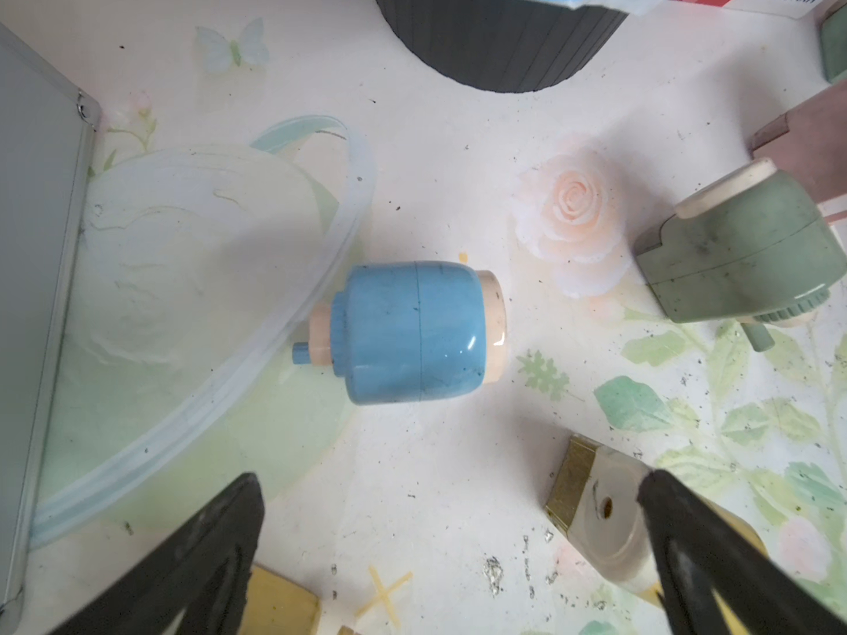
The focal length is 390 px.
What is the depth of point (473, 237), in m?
0.25
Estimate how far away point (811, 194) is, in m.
0.26
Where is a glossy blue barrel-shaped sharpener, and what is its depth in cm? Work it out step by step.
Position in the image: (406, 334)
Edge pixels: (309, 337), (505, 327)
Size in the image = sqrt((505 - 309)^2 + (337 - 327)^2) = 196 px
Actual size: about 8.0 cm
Depth = focal length * actual size / size in the image = 390 * 8.0 / 196 = 15.9 cm
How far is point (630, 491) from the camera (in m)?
0.17
